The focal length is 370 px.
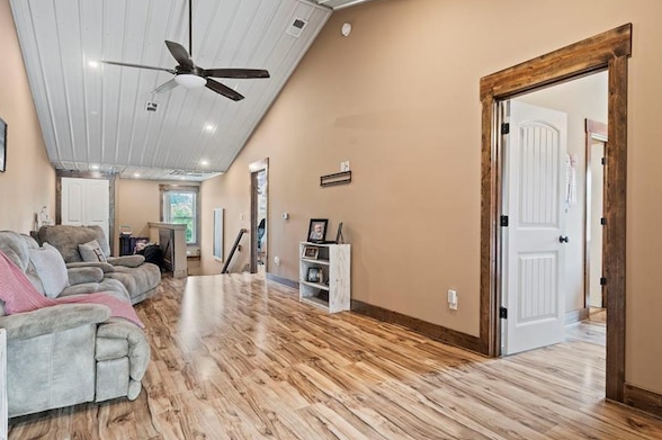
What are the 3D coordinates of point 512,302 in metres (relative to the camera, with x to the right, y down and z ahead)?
(1.46, 0.66, 2.98)

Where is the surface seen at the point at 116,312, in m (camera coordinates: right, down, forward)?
(-1.41, 0.61, 2.45)

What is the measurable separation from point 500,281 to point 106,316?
108 inches

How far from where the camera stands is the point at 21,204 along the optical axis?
4.68 metres

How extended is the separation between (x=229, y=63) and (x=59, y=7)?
6.38 ft

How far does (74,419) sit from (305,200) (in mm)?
3923

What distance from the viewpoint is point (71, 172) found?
8.35 metres

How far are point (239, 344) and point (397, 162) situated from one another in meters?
2.32

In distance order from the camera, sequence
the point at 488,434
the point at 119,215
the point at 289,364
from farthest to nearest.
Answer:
the point at 119,215
the point at 289,364
the point at 488,434

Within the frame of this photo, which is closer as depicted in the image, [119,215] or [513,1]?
[513,1]

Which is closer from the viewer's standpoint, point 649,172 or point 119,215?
point 649,172

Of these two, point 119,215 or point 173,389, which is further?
point 119,215

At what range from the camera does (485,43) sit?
3.01 m

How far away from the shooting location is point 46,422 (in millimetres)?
1983

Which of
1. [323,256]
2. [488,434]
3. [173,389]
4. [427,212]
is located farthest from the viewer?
[323,256]

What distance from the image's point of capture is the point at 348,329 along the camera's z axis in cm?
371

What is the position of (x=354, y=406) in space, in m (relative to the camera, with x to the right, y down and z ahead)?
(0.13, 1.08, 2.14)

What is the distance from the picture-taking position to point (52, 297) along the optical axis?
3055 mm

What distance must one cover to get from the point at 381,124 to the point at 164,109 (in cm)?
380

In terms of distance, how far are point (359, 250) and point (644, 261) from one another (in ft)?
8.93

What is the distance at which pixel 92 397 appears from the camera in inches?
83.3

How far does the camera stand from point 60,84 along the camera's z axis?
5102 millimetres

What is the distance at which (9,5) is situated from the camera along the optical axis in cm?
389
